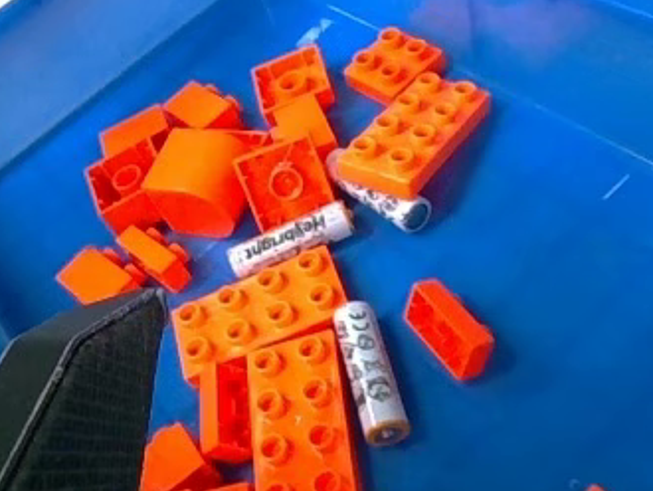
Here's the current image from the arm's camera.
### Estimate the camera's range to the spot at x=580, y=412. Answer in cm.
About 21.7 centimeters from the camera.

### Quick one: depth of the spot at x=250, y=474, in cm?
About 23.3 centimeters.

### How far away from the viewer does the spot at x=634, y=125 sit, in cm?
Its depth is about 25.8 centimeters.

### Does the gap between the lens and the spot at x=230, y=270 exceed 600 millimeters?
Nope.

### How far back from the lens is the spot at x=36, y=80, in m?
Roughly 0.358 meters from the viewpoint.

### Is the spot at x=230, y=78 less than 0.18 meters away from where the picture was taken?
Nope.

